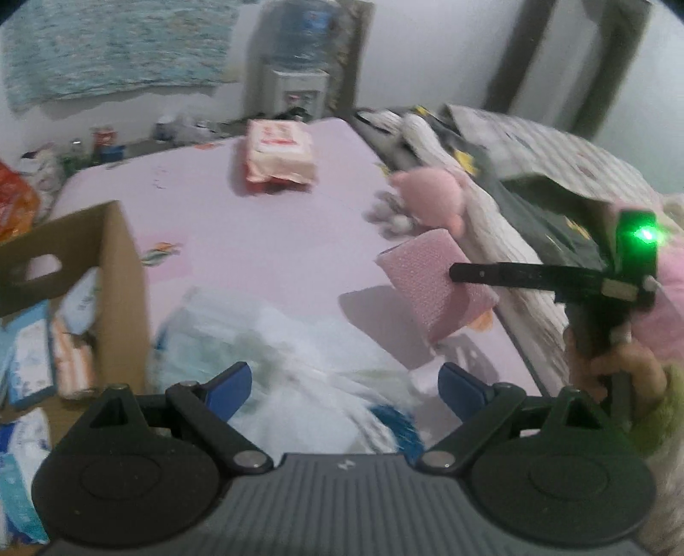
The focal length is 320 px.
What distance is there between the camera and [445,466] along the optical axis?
0.06 m

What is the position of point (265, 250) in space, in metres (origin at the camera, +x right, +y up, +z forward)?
(-0.099, 0.052, 0.391)

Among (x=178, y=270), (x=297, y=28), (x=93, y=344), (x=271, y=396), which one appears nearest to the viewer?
(x=271, y=396)

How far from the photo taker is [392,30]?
1.32 metres

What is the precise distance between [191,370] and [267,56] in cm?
164.3

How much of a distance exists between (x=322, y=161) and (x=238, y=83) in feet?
4.20

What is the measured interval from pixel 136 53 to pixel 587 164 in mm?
1784

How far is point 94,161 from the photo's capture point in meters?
1.12

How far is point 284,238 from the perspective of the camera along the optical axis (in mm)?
407

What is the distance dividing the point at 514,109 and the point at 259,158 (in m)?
2.32

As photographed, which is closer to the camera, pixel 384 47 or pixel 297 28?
pixel 297 28

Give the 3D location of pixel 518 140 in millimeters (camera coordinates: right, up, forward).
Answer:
(382, 333, 575)

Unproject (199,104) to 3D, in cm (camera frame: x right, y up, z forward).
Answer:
(-74.9, 96.2, 132.6)

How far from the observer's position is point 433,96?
6.008 feet

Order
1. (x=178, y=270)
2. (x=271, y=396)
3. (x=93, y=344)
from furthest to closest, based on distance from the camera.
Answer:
(x=178, y=270)
(x=93, y=344)
(x=271, y=396)

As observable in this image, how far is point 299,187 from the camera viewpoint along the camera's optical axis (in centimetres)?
47.7

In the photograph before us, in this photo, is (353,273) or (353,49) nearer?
(353,273)

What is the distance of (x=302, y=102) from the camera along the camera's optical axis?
1354 mm

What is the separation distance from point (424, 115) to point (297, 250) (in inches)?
17.79

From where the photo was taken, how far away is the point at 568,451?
0.05 meters

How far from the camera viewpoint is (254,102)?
146.5cm

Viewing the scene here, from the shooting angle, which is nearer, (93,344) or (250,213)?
(93,344)

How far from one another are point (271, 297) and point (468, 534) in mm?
332
